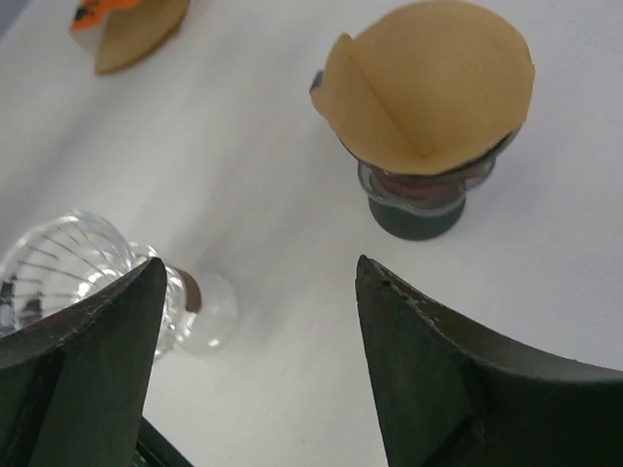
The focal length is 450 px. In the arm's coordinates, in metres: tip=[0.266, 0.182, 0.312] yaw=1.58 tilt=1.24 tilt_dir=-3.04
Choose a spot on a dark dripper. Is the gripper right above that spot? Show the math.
Dark dripper: at (418, 203)
Going straight down, the gripper lands at: (351, 334)
Gap right in the picture ≈ 0.064 m
Gap up in the picture ≈ 0.076 m
Picture right, in the arm's axes = (cos(yaw), sin(yaw)) = (cos(1.58), sin(1.58)) = (-0.009, 1.000)
Picture up, in the arm's axes = (-sin(yaw), cos(yaw)) = (-1.000, -0.009)
Move = gap right × picture right + gap up × picture up = 0.064 × (-0.009, 1.000) + 0.076 × (-1.000, -0.009) = (-0.077, 0.063) m
Target = tip + move = (0.266, 0.182) + (-0.077, 0.063) = (0.189, 0.245) m
Length of the move = √((-0.077)² + 0.063²) = 0.099 m
Lined up (within 0.02 m)? 0.099 ≥ 0.02, so no
